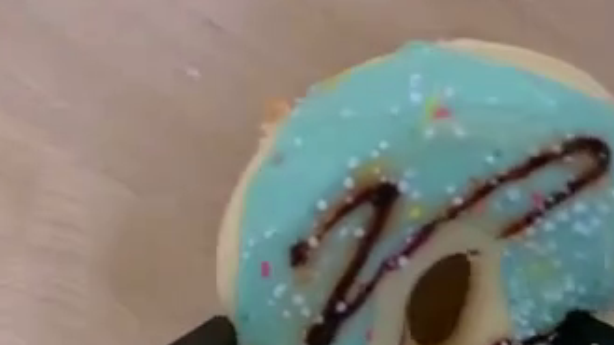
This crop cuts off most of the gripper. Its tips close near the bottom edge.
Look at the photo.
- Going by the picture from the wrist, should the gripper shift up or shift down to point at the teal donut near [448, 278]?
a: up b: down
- a
